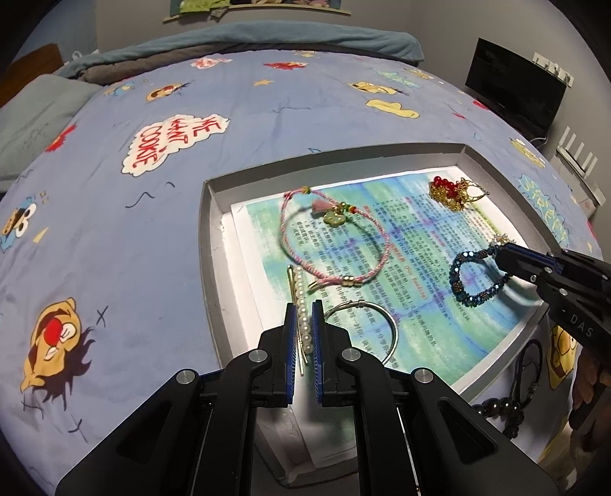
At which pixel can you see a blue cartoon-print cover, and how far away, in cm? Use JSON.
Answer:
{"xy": [153, 172], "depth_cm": 20.8}

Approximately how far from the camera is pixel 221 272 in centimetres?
13.7

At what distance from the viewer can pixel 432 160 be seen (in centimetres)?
22.1

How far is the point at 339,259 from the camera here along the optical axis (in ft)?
0.518

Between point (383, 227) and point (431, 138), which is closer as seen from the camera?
point (383, 227)

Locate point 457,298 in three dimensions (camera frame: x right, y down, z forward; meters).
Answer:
(0.109, 0.033, 0.141)

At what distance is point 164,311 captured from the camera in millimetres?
130

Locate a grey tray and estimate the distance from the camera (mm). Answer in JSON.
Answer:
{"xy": [206, 244], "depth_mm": 130}

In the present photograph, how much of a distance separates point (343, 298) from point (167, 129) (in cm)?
32.9

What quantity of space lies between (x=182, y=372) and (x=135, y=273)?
122 mm

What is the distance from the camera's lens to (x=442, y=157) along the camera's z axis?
8.80 inches

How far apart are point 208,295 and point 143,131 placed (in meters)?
0.334

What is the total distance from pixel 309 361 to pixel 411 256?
0.104m

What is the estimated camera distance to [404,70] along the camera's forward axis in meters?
0.664

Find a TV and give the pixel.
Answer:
[516, 91]

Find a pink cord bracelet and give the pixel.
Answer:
[332,244]

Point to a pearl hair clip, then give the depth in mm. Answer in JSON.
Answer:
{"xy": [299, 293], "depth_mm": 141}

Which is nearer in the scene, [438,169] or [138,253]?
[138,253]

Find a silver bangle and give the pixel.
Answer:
(378, 320)

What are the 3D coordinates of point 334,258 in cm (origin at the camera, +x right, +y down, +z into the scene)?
(2.0, 0.4, 15.8)

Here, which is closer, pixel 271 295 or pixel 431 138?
pixel 271 295

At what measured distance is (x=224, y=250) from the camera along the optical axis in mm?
158

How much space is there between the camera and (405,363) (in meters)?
0.116
